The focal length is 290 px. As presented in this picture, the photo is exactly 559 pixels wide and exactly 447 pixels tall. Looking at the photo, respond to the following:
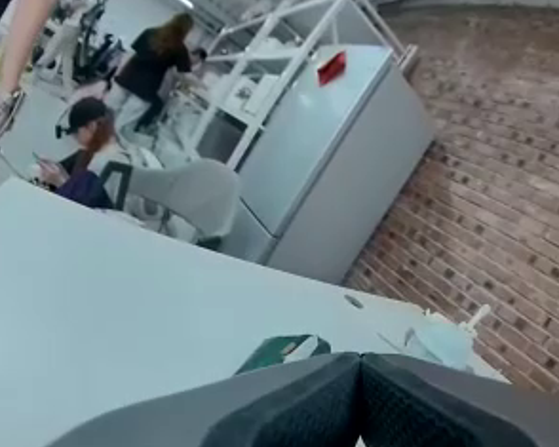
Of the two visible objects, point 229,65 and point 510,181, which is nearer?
point 510,181

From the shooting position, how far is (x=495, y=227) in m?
0.981

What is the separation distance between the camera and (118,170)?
1.071 m

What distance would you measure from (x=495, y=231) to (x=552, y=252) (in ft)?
0.833

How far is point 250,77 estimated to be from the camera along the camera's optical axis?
6.281 feet

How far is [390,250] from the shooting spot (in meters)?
1.364

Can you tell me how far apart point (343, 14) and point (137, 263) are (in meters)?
1.642

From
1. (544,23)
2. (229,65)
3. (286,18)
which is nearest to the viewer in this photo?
(544,23)

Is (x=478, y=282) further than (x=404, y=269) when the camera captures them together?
No

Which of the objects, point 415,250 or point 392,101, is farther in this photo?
point 415,250

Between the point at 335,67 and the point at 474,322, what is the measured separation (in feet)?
3.648

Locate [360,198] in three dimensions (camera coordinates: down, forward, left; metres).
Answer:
(-0.111, 1.237, -0.356)

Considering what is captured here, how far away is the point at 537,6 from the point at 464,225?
1.481 meters

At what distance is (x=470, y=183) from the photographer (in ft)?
3.678

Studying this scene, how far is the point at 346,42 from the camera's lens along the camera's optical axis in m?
1.572

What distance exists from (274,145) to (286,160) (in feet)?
0.505

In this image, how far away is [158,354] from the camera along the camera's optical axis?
30.5 centimetres

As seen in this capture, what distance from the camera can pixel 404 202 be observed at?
4.533 ft

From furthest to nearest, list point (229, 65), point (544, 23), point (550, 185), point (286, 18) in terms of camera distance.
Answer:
point (229, 65) > point (286, 18) > point (544, 23) > point (550, 185)

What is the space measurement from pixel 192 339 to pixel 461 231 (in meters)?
1.181

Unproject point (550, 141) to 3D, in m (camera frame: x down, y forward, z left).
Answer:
(-0.359, 0.854, -1.145)

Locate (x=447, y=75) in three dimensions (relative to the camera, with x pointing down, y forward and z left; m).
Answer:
(-0.904, 1.386, -0.965)

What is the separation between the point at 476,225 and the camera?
1051 mm
